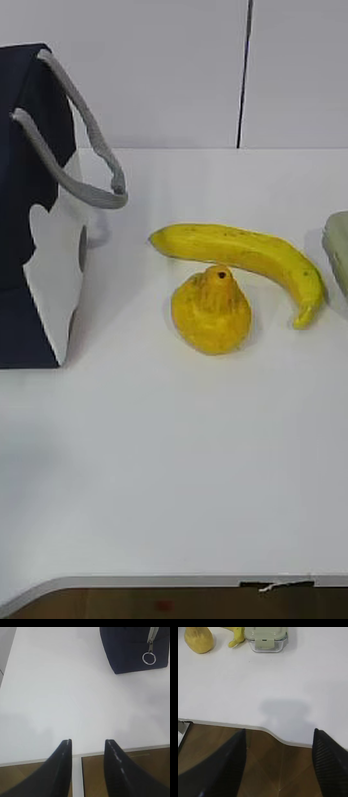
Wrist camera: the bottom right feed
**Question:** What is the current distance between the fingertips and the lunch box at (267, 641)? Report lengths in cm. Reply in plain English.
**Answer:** approx 34.7 centimeters

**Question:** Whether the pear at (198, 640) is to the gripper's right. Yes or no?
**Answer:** no

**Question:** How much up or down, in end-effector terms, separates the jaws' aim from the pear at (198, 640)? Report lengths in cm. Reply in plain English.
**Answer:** Move 4.2 centimeters up.

